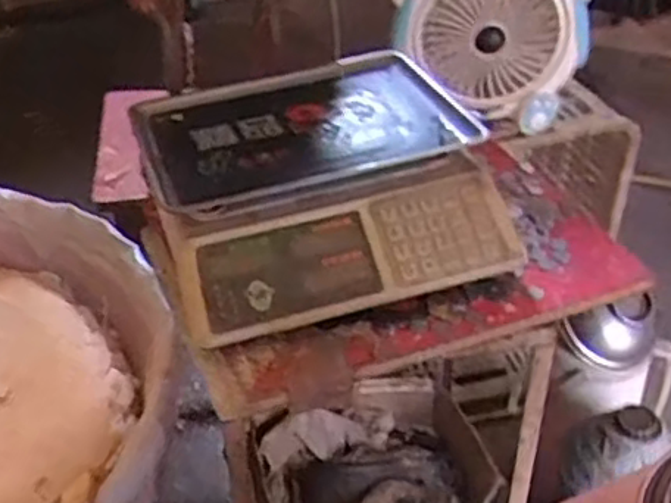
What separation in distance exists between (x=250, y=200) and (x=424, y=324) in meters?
0.201

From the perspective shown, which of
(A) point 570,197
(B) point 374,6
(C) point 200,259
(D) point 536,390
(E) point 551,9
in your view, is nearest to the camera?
(C) point 200,259

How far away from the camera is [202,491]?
1.337 metres

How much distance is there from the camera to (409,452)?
3.902ft

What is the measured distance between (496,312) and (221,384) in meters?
0.264

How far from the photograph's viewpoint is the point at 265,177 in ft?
2.687

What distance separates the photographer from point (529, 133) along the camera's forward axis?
1.139 m

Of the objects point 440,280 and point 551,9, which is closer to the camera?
point 440,280

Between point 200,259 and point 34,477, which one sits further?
point 34,477

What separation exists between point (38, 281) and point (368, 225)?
59.8 centimetres

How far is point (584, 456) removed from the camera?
3.124 feet

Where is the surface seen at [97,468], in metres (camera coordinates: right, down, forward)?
(-0.268, 0.245, 0.933)

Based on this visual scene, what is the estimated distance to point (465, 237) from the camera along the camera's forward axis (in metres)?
0.804

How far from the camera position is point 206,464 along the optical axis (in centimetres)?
137.2

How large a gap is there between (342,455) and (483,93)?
54.5cm

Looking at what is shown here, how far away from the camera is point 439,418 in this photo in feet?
3.952

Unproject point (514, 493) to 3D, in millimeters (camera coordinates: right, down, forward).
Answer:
(196, 266, 927)

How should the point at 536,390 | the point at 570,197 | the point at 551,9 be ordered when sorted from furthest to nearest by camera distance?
the point at 570,197
the point at 551,9
the point at 536,390

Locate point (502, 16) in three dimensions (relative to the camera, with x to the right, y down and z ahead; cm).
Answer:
(20.2, -28.4, 102.1)

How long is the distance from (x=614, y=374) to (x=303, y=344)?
492 mm

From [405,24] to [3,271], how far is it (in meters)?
0.664

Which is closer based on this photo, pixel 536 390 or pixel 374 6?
pixel 536 390

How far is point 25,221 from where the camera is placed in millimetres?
1218
